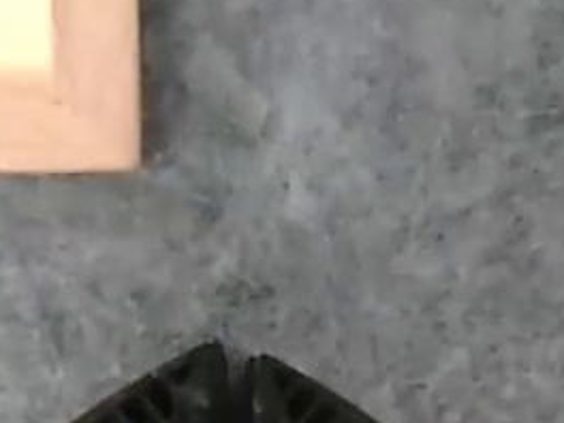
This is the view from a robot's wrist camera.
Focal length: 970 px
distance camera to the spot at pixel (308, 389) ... 11.2 cm
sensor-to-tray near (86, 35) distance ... 11.3 cm
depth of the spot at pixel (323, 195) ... 12.0 cm
